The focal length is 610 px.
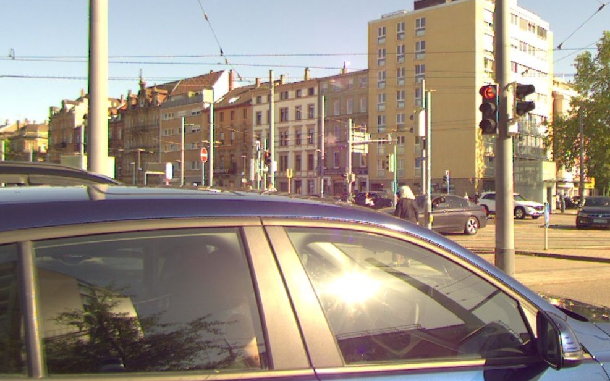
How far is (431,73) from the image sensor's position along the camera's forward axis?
70.3 metres

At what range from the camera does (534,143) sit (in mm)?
74541

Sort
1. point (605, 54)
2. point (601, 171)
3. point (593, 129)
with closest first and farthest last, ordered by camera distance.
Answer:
1. point (601, 171)
2. point (605, 54)
3. point (593, 129)

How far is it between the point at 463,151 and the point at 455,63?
973 centimetres

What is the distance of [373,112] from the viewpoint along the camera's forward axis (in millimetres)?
76636

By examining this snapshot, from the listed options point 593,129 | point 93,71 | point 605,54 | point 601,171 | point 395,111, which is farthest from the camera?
point 395,111

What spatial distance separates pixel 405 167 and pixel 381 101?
900 centimetres

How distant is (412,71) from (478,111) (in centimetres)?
6449

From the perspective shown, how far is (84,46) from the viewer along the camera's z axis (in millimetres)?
8590

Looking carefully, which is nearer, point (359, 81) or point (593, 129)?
point (593, 129)

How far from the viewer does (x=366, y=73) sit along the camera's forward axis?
3046 inches

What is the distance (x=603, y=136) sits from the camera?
208ft

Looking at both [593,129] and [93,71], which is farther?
[593,129]

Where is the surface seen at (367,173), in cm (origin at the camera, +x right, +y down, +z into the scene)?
(810, -199, 7721)

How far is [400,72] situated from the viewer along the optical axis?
7366cm

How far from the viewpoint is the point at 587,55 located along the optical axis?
67.4 m

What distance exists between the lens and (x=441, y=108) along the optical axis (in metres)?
69.2

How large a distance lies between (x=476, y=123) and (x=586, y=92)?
64.5 meters

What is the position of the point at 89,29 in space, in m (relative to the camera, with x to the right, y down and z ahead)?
(-2.93, -2.13, 8.55)

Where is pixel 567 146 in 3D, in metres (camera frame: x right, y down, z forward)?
(28.03, -4.54, 62.92)

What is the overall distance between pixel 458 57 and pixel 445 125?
24.7 ft

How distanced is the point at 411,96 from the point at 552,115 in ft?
54.1

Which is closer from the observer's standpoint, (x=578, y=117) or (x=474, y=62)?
(x=578, y=117)
